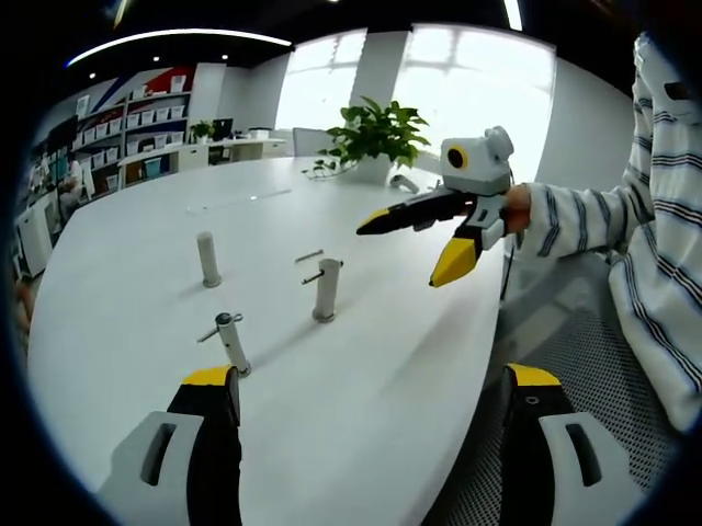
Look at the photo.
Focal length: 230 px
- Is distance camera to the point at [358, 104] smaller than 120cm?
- no
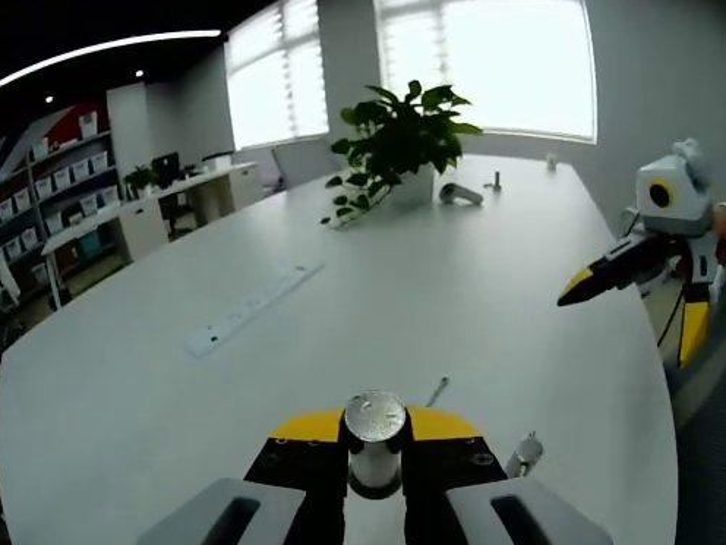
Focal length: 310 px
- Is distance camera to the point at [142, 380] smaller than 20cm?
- no
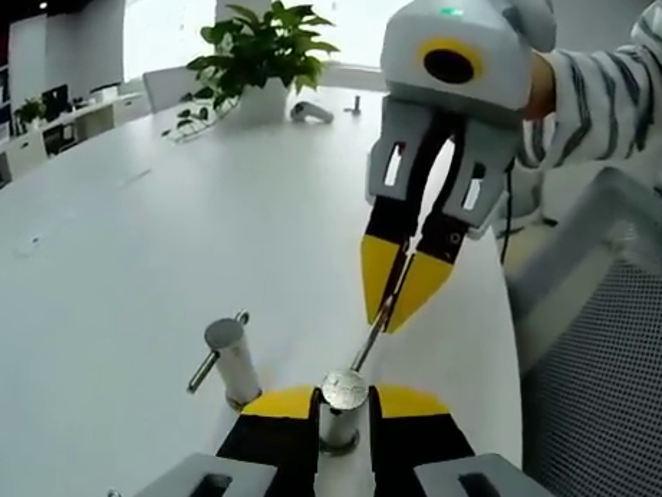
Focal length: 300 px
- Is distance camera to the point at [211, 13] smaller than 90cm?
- no
